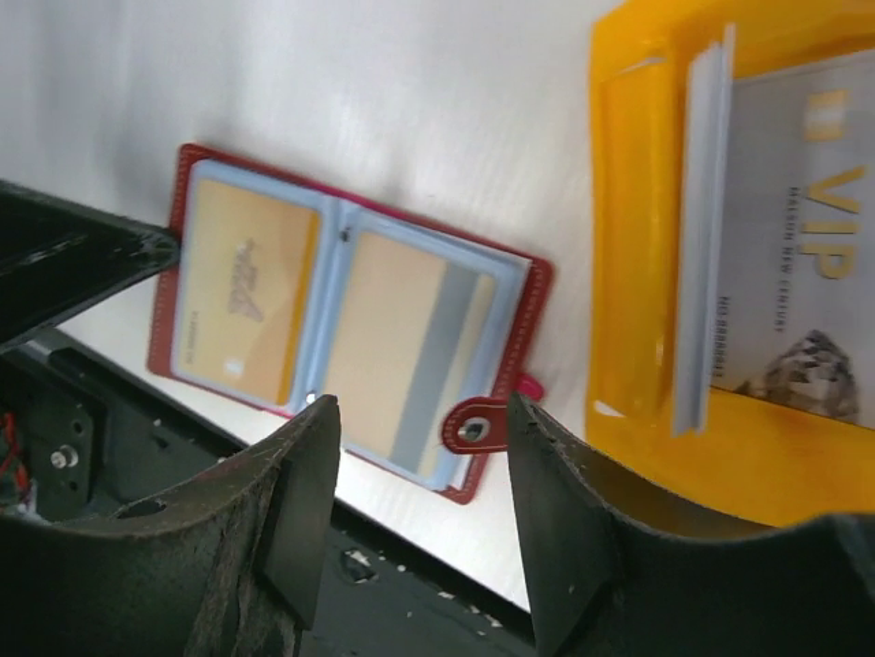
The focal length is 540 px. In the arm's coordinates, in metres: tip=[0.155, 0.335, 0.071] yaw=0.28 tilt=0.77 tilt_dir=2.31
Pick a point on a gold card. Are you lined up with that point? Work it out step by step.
Gold card: at (250, 240)
Going straight down, the gripper lands at: (485, 361)
Offset right in the image ≈ -0.099 m
Offset up in the image ≈ 0.043 m
Image right, in the arm's axes = (cos(yaw), sin(yaw)) = (cos(0.28), sin(0.28)) = (0.961, 0.276)
Image up, in the arm's axes = (-sin(yaw), cos(yaw)) = (-0.276, 0.961)
Move = offset right × image right + offset up × image up = -0.099 × (0.961, 0.276) + 0.043 × (-0.276, 0.961) = (-0.107, 0.014) m
New position = tip + move = (0.155, 0.335) + (-0.107, 0.014) = (0.048, 0.349) m
Distance to move = √((-0.107)² + 0.014²) = 0.108 m
Lined up (within 0.02 m)? 0.108 ≥ 0.02, so no
